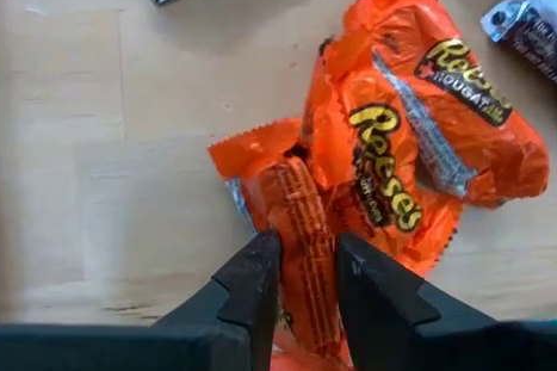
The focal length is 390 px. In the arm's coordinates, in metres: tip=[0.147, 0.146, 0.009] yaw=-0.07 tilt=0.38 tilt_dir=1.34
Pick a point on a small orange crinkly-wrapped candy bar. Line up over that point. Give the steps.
Small orange crinkly-wrapped candy bar: at (302, 234)
Going straight down, the gripper lands at: (310, 250)
Offset right in the picture ≈ -0.003 m
Offset up in the picture ≈ 0.005 m
Picture right, in the arm's axes = (cos(yaw), sin(yaw)) = (cos(-0.07), sin(-0.07)) = (0.998, -0.070)
Picture up, in the arm's axes = (-sin(yaw), cos(yaw)) = (0.070, 0.998)
Move = offset right × picture right + offset up × picture up = -0.003 × (0.998, -0.070) + 0.005 × (0.070, 0.998) = (-0.003, 0.005) m
Target = tip + move = (0.147, 0.146) + (-0.003, 0.005) = (0.144, 0.151) m
Length of the move = √((-0.003)² + 0.005²) = 0.006 m
Lined up already (within 0.02 m)? 0.006 < 0.02, so yes
